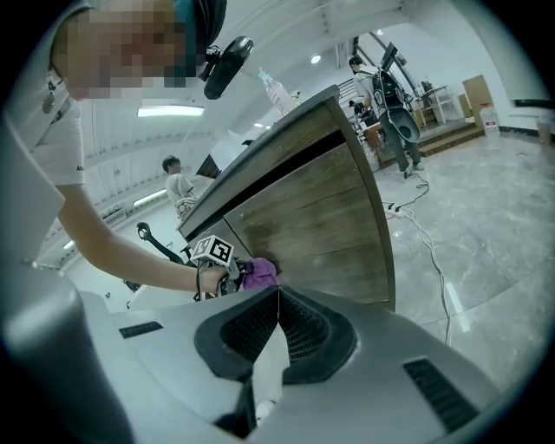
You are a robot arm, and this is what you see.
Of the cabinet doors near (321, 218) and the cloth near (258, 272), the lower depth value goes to the cabinet doors.
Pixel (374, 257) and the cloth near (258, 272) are 12.5 inches apart.
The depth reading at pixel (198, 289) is 9.9 inches.
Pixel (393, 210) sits 34.2 inches from the camera.
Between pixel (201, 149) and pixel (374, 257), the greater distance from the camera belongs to pixel (201, 149).
